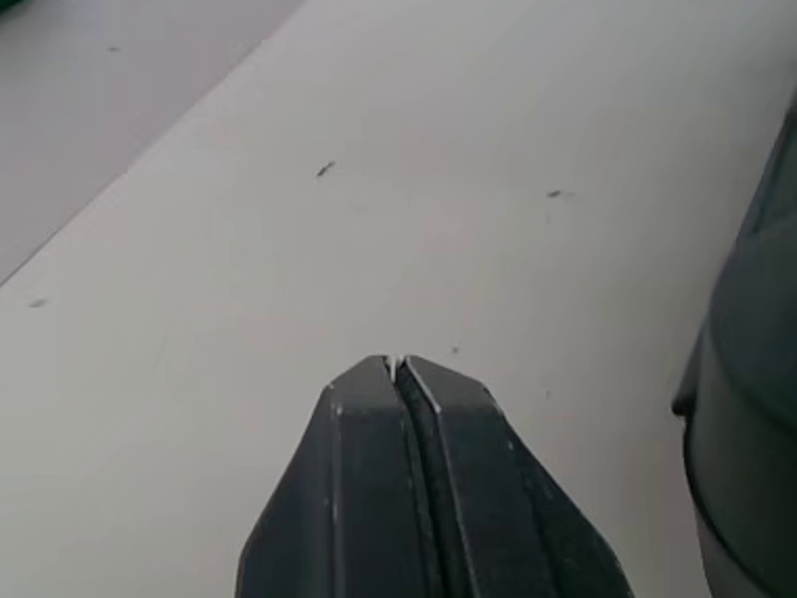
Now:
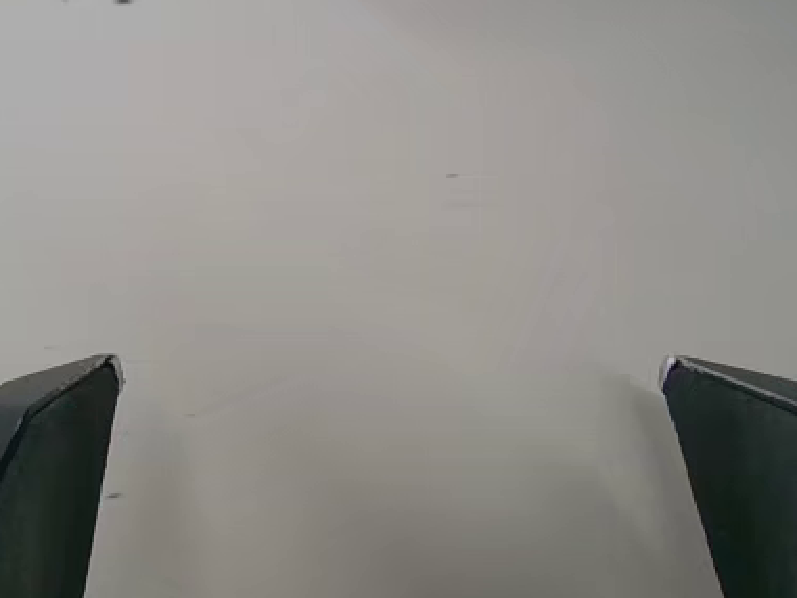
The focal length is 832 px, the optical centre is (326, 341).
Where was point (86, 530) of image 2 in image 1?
on the gripper
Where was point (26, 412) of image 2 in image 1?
on the gripper
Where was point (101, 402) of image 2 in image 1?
on the gripper
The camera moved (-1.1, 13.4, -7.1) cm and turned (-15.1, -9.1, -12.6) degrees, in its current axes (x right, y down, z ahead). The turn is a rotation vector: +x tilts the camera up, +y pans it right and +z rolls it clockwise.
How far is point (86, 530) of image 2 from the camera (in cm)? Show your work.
Match in image 1: it moves with the camera, so can't triangulate
Estimated depth ~ 8.5 cm
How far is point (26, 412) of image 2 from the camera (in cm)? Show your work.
Match in image 1: it moves with the camera, so can't triangulate
Estimated depth ~ 7.6 cm
